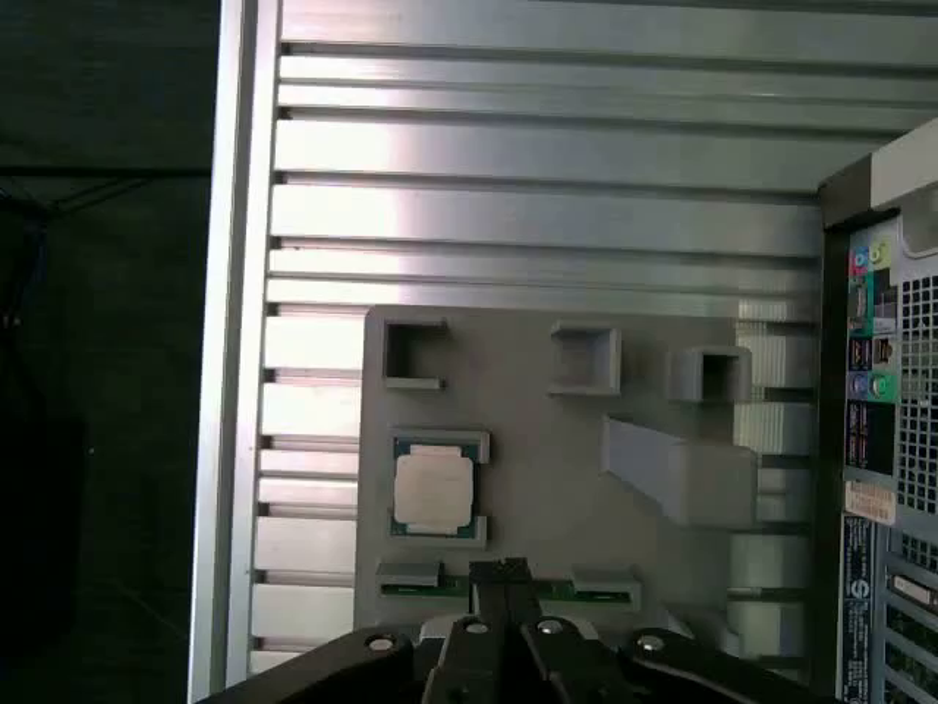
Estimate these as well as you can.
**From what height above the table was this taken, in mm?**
344

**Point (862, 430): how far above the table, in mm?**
27

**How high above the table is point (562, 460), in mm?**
0

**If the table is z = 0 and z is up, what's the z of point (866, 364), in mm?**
29

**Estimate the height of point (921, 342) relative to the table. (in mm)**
67

